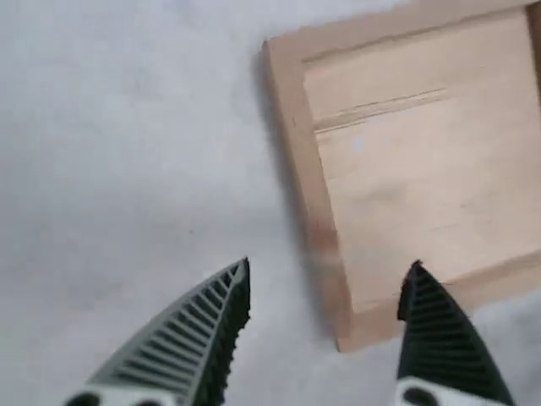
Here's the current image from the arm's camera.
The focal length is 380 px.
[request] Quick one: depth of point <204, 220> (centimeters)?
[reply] 16.3 cm
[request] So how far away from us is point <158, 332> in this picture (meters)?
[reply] 0.093 m
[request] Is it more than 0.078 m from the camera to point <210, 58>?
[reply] yes
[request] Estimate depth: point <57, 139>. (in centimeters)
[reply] 14.9 cm
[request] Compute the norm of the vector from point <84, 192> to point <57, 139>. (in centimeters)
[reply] 2.3 cm
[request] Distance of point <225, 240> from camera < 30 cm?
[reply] yes
